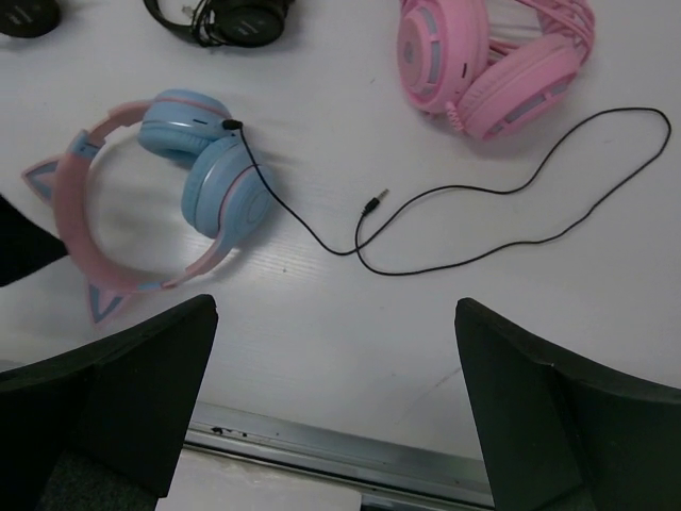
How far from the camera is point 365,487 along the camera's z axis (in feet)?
1.232

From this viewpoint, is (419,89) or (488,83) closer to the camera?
(488,83)

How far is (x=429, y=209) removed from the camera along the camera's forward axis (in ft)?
1.321

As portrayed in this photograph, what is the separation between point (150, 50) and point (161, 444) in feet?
1.474

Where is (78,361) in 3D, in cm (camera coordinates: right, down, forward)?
(-5.6, 2.2, 8.5)

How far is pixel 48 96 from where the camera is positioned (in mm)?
434

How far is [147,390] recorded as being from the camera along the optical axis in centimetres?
10.0

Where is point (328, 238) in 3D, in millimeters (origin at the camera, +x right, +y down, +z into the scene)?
(-21, -13, 403)

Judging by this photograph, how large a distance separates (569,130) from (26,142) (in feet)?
1.813

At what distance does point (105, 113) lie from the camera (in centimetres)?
42.9

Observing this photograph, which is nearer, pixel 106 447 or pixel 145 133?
pixel 106 447

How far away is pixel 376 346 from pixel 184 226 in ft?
0.721

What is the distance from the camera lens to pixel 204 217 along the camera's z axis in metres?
0.346

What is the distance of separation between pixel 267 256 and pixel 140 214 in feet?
0.445

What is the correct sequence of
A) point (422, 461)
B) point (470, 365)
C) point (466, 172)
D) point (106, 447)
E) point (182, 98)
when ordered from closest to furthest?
1. point (106, 447)
2. point (470, 365)
3. point (182, 98)
4. point (422, 461)
5. point (466, 172)

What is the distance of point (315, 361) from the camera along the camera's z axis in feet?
1.276

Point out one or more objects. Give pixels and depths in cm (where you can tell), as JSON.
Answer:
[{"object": "thin black cable", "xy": [482, 257]}, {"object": "pink cat-ear headband", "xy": [75, 213], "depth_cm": 40.2}]

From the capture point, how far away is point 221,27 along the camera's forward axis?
0.393 meters
